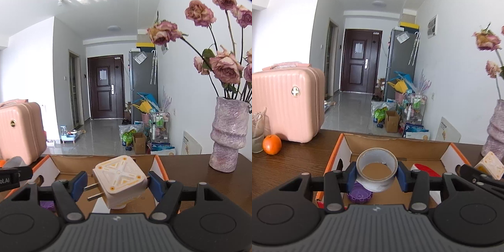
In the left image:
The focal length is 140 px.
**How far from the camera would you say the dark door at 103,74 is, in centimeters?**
445.7 centimeters or so.

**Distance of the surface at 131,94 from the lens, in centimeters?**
I'd estimate 293.3 centimeters.

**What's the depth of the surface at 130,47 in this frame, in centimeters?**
The depth is 411.9 centimeters.

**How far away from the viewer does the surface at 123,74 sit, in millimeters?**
Close to 4441 millimeters.

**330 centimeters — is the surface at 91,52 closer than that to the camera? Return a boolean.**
False

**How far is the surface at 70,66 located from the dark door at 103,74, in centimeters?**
Somewhere around 135.7 centimeters.

